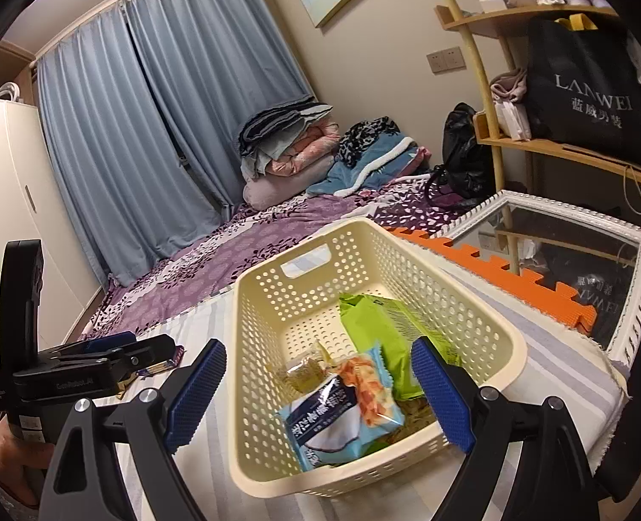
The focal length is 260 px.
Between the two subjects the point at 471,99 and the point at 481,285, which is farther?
the point at 471,99

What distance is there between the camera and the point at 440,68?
73.8 centimetres

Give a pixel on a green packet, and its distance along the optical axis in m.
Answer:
[375,329], 0.212 m

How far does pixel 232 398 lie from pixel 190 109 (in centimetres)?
173.1

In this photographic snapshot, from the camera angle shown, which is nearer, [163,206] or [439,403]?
[439,403]

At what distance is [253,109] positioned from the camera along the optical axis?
5.110 ft

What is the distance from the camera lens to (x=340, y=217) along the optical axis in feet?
3.116

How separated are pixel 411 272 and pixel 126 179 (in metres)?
1.728

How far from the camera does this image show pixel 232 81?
142.3cm

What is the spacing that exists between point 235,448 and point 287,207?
1309mm

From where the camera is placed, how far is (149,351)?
5.46 inches

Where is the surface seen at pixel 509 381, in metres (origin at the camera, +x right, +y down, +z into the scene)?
(0.100, 0.063, 0.100)

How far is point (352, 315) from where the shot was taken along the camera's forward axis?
0.828 feet

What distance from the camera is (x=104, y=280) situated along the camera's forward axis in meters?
1.288

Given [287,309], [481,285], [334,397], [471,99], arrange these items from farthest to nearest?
[471,99]
[287,309]
[481,285]
[334,397]

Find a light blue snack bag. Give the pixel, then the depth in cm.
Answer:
(341,419), 14.7 cm

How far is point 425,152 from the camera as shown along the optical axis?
3.603 feet

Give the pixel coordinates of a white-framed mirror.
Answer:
(565, 260)

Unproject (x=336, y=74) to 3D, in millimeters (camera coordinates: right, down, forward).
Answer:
(101, -1149, 1314)

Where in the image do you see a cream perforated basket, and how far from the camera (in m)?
[252,414], 0.172 m

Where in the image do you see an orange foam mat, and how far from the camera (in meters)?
(502, 278), 0.289 meters

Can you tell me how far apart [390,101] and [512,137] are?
2.790ft
